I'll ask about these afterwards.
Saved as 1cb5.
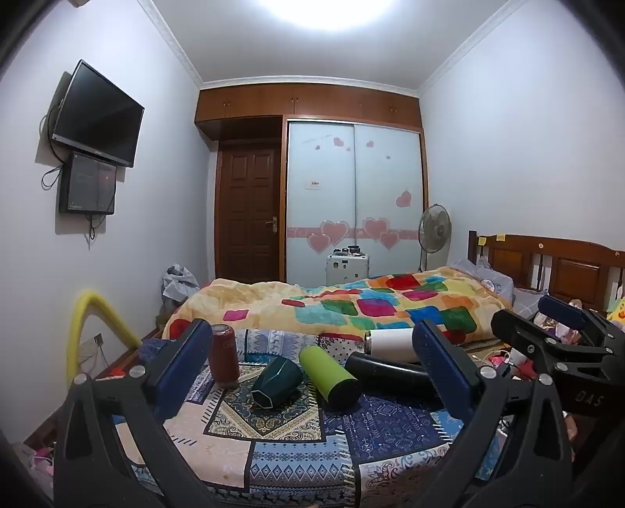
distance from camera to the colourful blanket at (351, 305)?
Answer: Around 0.99m.
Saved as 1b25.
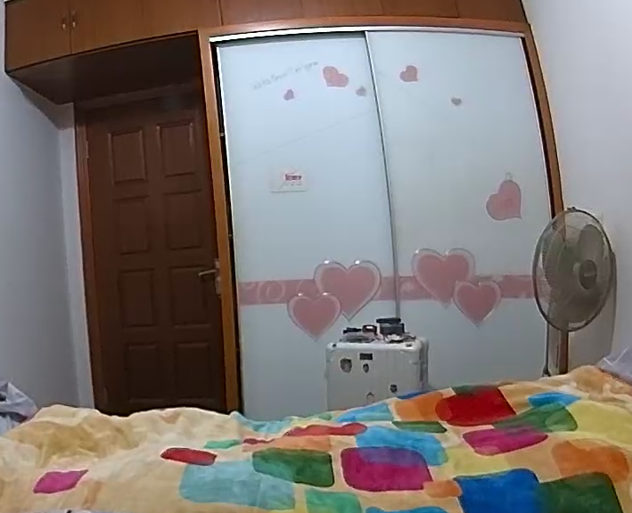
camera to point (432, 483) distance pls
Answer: Around 0.89m.
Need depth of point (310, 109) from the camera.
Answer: Around 2.44m.
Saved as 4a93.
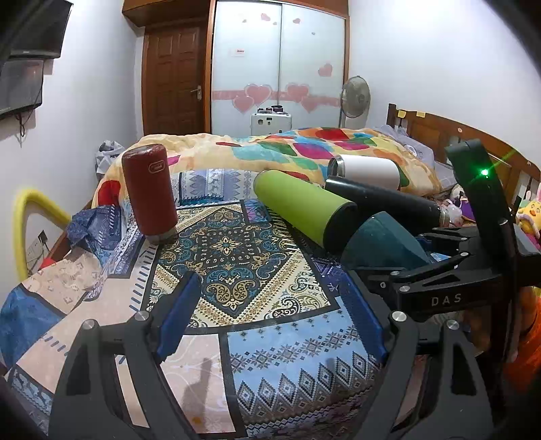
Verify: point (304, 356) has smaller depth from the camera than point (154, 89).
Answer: Yep.
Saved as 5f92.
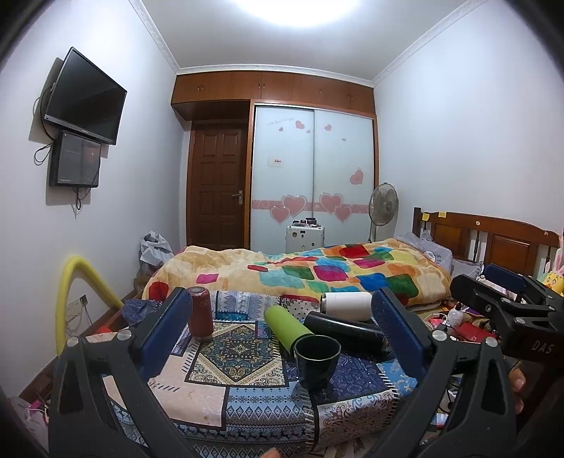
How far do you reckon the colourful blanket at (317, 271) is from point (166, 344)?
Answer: Around 0.99m.
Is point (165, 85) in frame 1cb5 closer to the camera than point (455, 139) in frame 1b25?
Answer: Yep.
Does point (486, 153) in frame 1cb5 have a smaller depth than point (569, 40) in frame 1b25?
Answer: Yep.
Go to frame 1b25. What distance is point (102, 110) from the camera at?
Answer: Around 3.07m.
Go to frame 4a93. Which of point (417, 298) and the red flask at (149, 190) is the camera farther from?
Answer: The red flask at (149, 190).
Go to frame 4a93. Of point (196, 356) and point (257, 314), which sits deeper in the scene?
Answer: Point (257, 314).
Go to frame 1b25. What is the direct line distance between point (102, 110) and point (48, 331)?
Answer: Around 1.37m.
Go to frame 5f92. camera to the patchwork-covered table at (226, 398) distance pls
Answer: Around 0.26m.
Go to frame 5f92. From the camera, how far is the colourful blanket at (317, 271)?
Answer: Around 1.03m.
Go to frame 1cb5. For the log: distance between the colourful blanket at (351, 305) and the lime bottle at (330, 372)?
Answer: Around 0.62m.
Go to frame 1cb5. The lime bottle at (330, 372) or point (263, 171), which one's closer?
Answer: The lime bottle at (330, 372).
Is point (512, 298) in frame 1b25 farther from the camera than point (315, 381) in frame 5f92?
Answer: Yep.
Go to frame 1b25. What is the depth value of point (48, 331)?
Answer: Around 2.65m.
